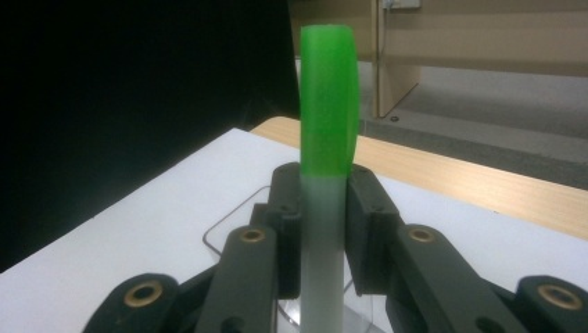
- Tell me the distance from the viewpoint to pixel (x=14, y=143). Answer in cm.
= 68.5
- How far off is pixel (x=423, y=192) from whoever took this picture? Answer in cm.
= 32.8
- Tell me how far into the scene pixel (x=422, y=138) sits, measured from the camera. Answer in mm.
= 1571
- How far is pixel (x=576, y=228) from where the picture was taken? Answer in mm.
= 288
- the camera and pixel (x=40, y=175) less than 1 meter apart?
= yes
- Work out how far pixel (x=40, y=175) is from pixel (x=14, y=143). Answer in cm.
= 9.1
